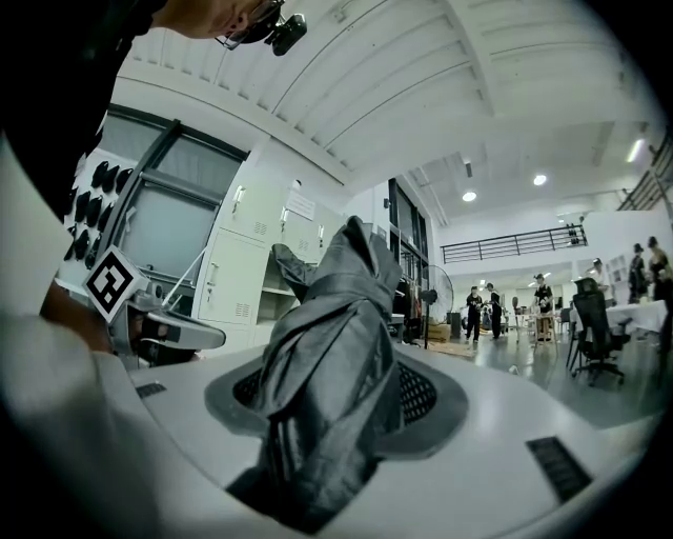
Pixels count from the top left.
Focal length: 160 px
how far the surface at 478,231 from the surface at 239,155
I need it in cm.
Somewhere around 660.8 centimetres.

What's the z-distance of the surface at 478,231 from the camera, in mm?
About 4290 millimetres.

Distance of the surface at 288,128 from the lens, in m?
Somewhere near 1.405 metres.

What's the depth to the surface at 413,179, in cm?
Looks like 444.8 centimetres.

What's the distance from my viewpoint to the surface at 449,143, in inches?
Close to 44.8 inches.

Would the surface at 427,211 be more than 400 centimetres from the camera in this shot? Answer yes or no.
yes

